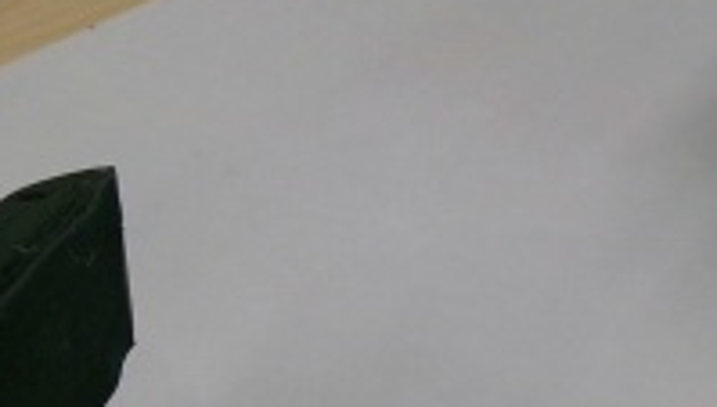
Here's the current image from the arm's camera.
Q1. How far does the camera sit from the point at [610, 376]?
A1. about 28.5 centimeters

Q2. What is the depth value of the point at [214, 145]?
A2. about 36.9 centimeters

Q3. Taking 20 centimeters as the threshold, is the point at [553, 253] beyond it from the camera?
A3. yes

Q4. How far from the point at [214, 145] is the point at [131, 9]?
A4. about 17.0 centimeters

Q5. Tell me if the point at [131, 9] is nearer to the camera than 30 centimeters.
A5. no

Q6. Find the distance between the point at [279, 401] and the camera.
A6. about 27.2 centimeters

